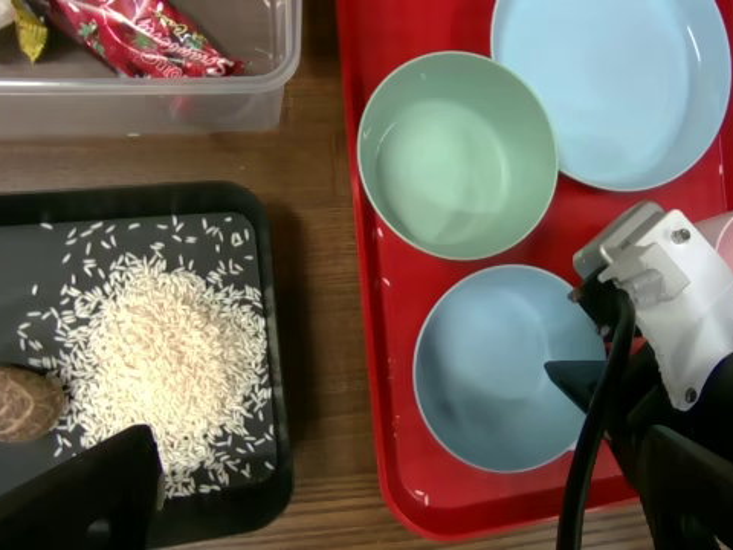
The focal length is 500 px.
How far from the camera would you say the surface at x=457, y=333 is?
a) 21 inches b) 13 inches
b
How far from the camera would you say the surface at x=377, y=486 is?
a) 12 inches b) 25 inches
a
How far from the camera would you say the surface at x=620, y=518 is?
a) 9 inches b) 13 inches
b
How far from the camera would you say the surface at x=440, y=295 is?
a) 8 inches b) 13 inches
b
